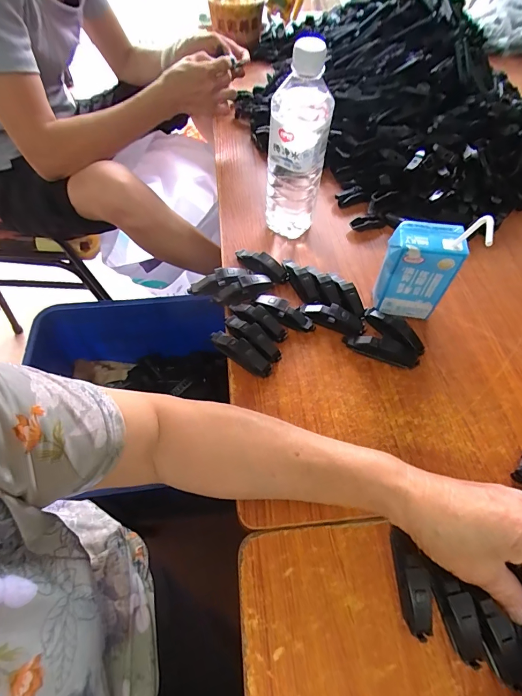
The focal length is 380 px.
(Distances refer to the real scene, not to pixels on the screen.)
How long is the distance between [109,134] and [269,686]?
685mm

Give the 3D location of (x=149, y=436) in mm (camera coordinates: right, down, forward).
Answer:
(-91, 73, 309)

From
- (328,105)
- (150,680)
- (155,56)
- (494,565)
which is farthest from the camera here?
(155,56)

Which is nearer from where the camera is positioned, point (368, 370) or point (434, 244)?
point (434, 244)

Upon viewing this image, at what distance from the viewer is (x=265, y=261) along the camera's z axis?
1.571 ft

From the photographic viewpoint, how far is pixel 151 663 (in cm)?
32.4

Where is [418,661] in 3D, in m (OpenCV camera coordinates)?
(0.116, 0.232, 0.278)

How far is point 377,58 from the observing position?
2.097 ft

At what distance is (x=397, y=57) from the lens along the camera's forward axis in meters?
0.61

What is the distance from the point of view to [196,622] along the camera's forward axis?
38.9 centimetres

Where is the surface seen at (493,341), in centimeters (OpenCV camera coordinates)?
(27.4, -0.7, 44.2)

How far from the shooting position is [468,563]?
262 mm

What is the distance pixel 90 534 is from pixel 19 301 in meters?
0.89

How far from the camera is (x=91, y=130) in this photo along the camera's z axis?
1.802ft

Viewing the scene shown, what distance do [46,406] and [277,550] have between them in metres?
0.21

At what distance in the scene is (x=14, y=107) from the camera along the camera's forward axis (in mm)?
513

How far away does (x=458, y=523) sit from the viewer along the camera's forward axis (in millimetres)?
262

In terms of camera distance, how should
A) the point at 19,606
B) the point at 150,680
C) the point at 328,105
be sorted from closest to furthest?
the point at 19,606 → the point at 150,680 → the point at 328,105

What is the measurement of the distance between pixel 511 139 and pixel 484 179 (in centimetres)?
9.0

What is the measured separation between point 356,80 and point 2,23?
0.51 m

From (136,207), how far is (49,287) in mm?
559

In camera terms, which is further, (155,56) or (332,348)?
(155,56)
